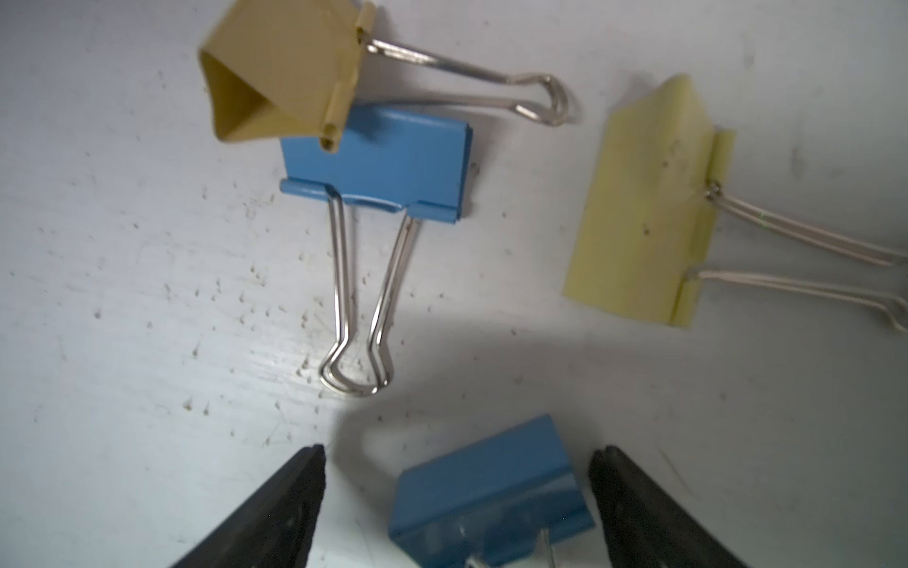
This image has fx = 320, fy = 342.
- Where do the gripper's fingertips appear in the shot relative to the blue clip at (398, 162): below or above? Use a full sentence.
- The gripper's fingertips appear below the blue clip at (398, 162) in the shot.
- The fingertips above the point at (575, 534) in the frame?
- Yes.
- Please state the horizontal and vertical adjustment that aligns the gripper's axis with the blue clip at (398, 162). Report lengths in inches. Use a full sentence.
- To line the gripper up with the blue clip at (398, 162) in its own frame, it should move 0.6 in to the left and 3.0 in up.
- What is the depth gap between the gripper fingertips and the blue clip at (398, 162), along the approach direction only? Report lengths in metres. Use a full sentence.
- For the fingertips to be even with the blue clip at (398, 162), the arm must advance 0.025 m.
